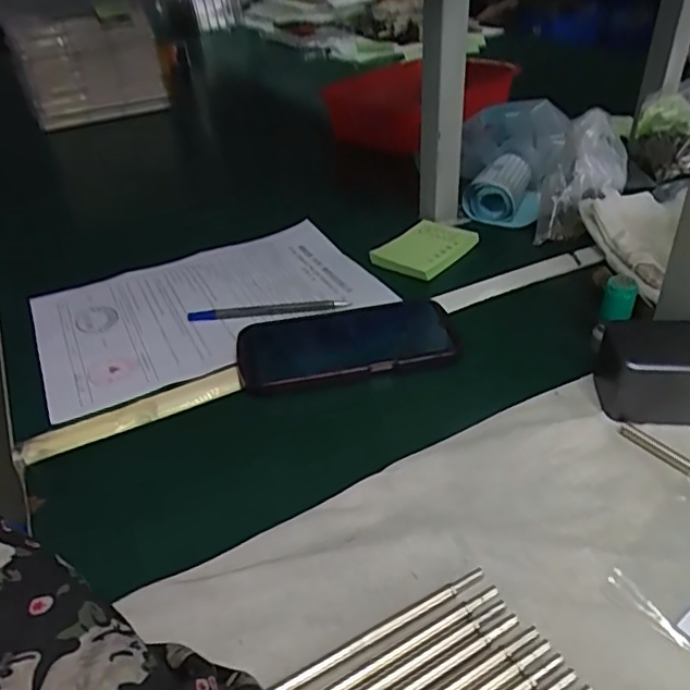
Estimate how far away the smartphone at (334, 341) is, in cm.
49.1
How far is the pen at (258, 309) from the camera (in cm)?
55.2
